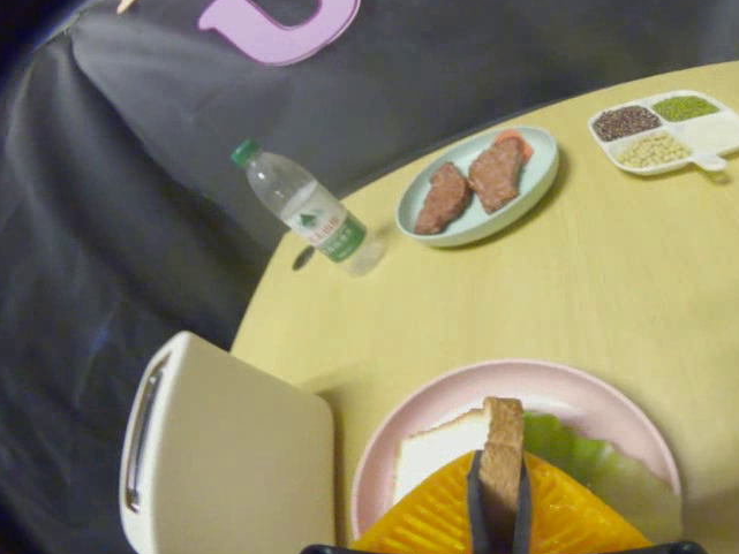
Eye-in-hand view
The distance from the camera to pixel (377, 547) is 0.074 meters.
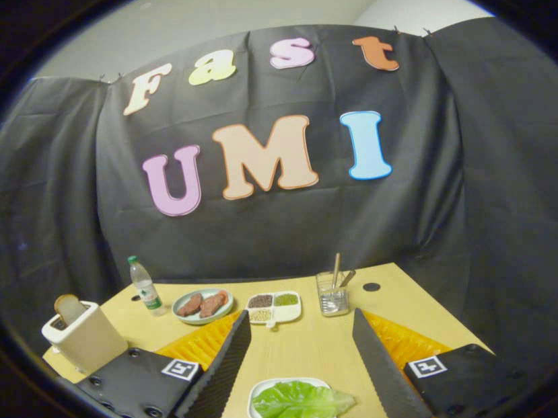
The distance from the camera to pixel (133, 310) is 0.581 meters.
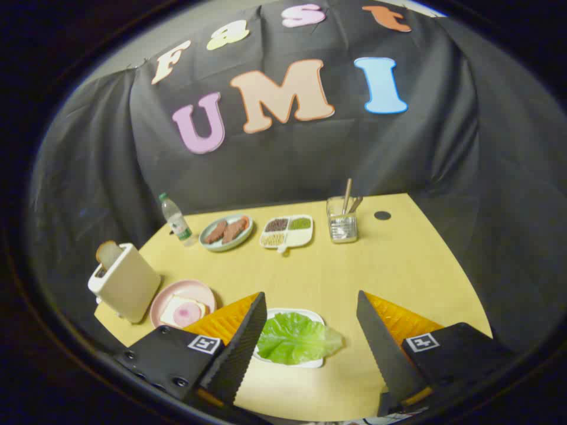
The distance from the camera to the leafy greens seen at (297, 337) is 0.262 meters.
